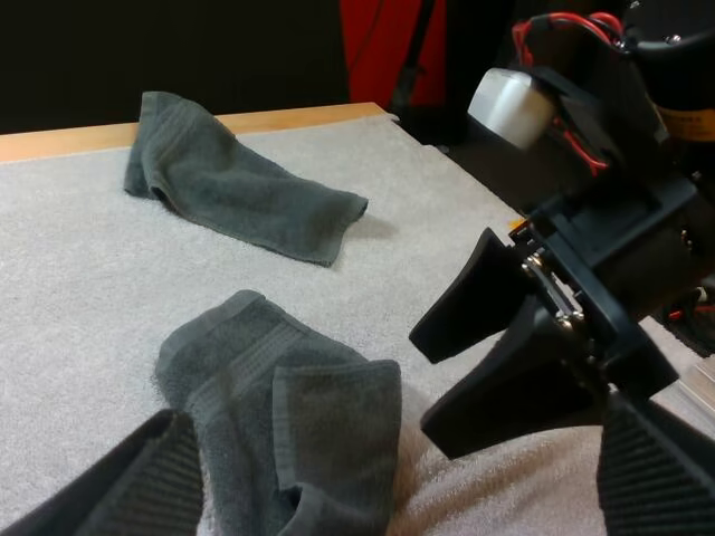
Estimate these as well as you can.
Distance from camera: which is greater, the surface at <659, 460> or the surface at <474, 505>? surface at <474, 505>
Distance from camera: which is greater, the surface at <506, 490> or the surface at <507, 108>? surface at <506, 490>
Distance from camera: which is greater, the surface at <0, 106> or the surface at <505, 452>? surface at <0, 106>
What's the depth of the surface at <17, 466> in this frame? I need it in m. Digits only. 0.436
